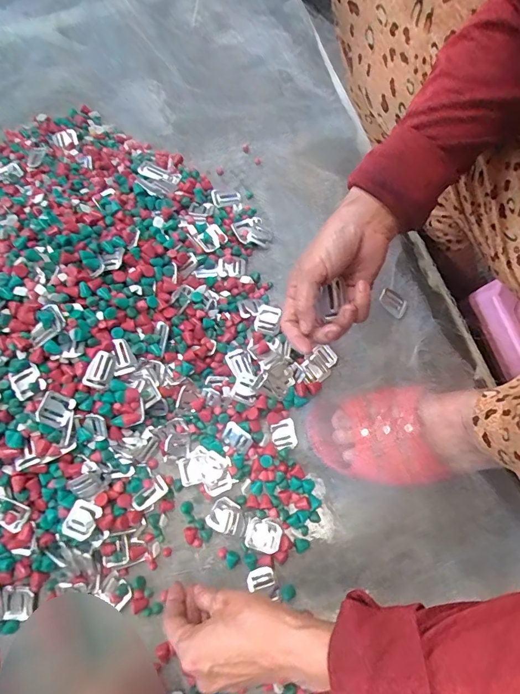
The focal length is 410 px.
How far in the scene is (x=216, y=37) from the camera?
0.656 meters

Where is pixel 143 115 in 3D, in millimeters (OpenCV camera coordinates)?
(-191, -378, 668)

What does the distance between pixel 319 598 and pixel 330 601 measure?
0.011m

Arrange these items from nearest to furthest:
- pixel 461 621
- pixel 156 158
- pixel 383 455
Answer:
pixel 461 621 < pixel 383 455 < pixel 156 158

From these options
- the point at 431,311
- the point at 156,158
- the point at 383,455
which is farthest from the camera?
the point at 156,158

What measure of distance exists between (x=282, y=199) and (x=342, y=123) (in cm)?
15.6

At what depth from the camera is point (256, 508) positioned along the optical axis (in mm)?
444

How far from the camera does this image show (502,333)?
1.688 feet

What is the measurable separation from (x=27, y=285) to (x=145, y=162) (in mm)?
266

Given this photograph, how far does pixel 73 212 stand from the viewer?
19.76 inches

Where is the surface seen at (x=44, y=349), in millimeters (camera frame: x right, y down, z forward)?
(-227, 3, 429)

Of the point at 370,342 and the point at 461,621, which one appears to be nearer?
the point at 461,621

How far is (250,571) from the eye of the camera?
0.430 m

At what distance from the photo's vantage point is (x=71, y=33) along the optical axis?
2.249 ft

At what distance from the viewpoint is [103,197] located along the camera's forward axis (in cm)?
52.8

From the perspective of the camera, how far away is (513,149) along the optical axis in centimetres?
38.3

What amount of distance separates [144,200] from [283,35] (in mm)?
373

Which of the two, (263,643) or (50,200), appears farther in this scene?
(50,200)

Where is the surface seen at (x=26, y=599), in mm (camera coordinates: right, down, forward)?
(-241, 261, 421)

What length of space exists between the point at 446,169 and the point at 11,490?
0.509m

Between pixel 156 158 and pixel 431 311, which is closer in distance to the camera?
pixel 431 311

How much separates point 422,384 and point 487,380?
119 mm

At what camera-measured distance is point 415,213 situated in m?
0.352
